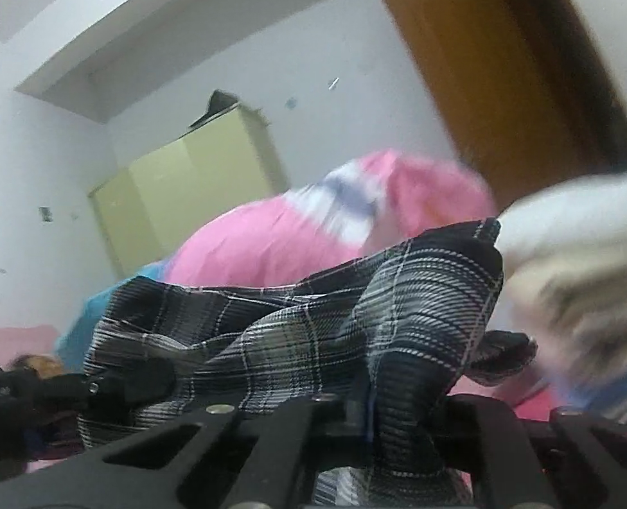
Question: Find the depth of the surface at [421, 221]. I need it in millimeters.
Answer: approx. 956 mm

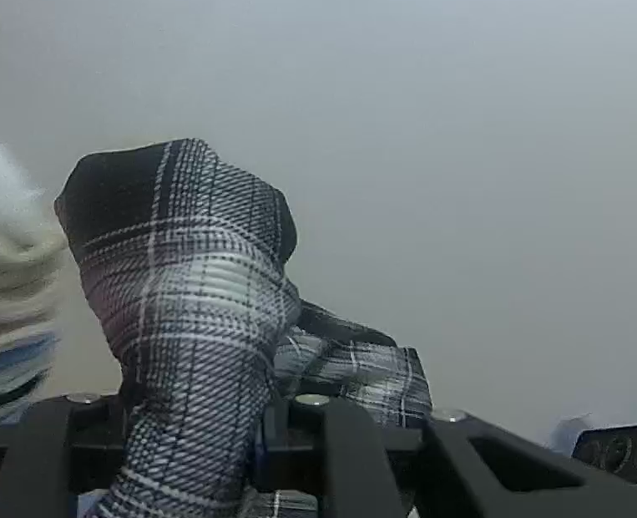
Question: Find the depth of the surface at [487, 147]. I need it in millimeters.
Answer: approx. 1272 mm

